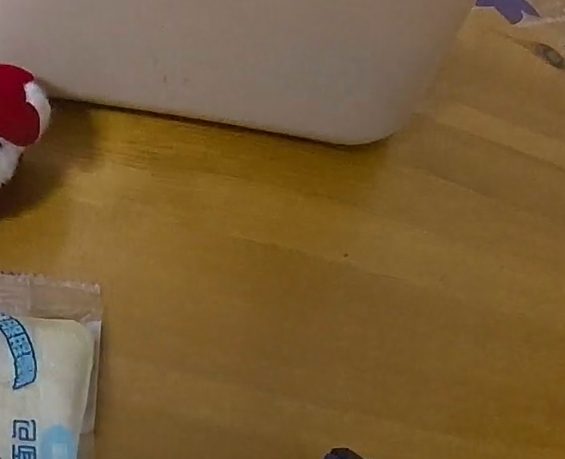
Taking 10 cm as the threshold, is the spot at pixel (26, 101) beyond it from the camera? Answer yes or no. Yes.
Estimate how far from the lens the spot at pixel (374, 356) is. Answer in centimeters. About 17.8 cm.
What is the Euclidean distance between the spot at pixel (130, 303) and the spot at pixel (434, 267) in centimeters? About 10.2 cm.
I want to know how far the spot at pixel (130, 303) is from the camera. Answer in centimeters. About 16.9 cm.
